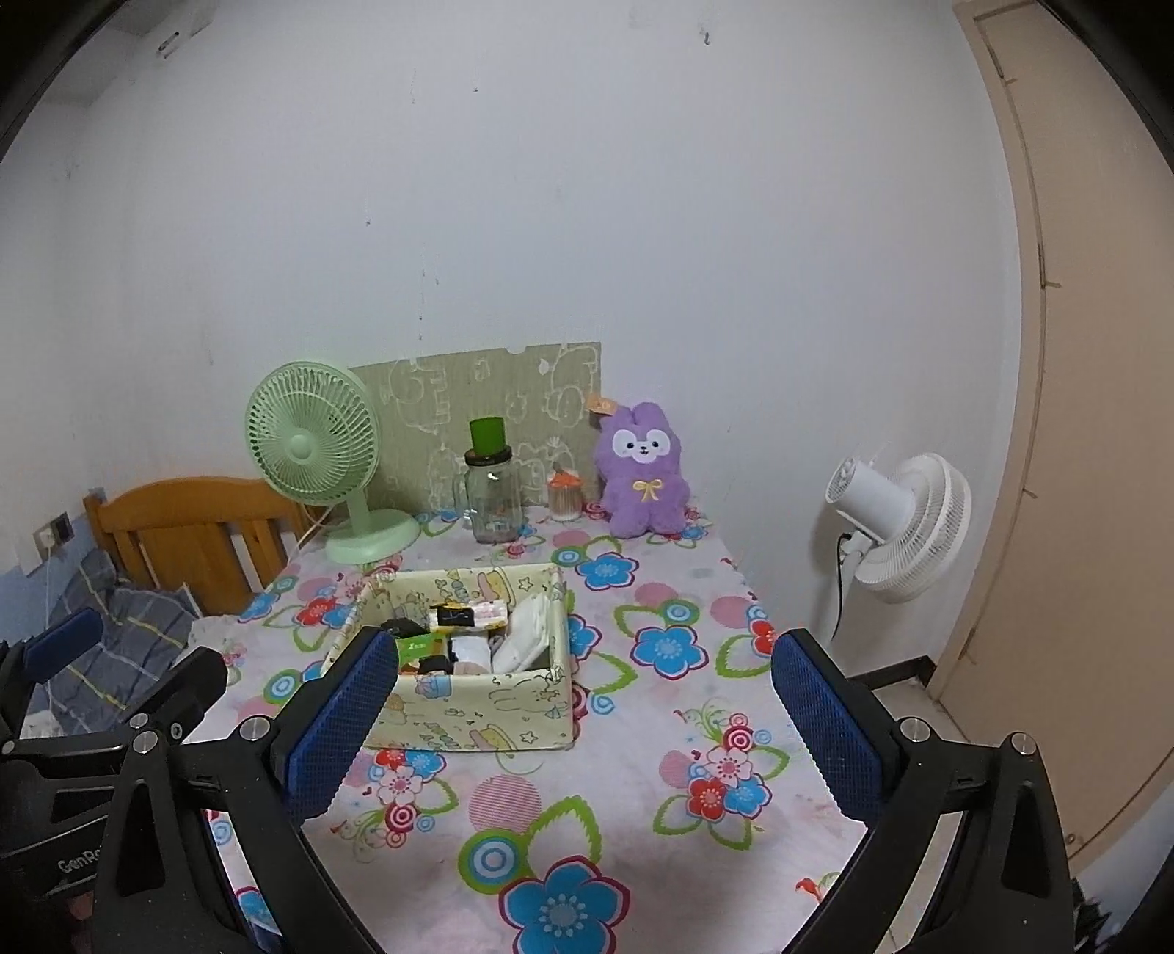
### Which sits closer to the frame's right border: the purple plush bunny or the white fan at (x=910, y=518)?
The white fan

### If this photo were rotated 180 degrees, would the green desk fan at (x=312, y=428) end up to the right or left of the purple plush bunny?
Right

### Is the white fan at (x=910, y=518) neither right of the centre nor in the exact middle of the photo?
No

